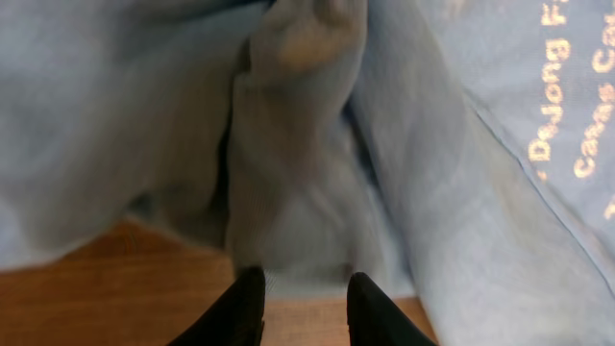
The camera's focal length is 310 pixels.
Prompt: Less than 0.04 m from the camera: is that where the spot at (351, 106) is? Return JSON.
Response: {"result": false}

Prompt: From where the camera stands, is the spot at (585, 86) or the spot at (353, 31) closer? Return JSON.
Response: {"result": "spot at (353, 31)"}

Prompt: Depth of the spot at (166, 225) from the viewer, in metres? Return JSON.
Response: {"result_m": 0.103}

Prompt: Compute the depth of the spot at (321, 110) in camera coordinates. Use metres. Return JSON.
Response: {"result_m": 0.093}

